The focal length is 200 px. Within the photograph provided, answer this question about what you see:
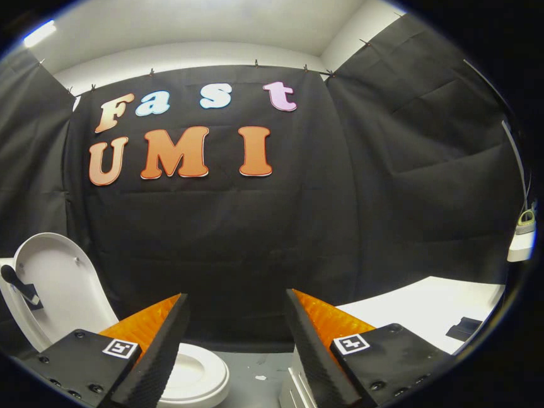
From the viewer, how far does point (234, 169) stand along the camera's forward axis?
1204 mm

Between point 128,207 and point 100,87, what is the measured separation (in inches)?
62.16

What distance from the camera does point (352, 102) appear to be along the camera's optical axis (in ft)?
4.043

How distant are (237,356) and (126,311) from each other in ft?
3.275

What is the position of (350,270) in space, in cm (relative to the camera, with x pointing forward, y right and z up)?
(118.6, 53.0, -48.0)

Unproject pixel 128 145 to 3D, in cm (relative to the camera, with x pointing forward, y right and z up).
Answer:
(114.0, -100.8, 50.5)

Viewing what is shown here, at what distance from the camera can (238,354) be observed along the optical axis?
44.75 inches

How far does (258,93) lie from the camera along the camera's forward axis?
1.262m

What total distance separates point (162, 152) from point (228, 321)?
1.403 meters

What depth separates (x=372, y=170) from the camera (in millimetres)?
1190

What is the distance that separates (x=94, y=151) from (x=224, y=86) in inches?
47.26

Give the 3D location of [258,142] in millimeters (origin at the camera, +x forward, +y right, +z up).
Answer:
(1230, -77, 447)

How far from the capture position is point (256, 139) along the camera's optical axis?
4.037ft

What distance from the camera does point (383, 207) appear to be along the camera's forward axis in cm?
115.5

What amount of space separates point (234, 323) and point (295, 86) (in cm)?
204.2

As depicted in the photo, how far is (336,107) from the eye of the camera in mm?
1283

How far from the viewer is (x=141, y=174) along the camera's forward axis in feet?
3.744

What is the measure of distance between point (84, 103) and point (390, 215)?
2.807 metres
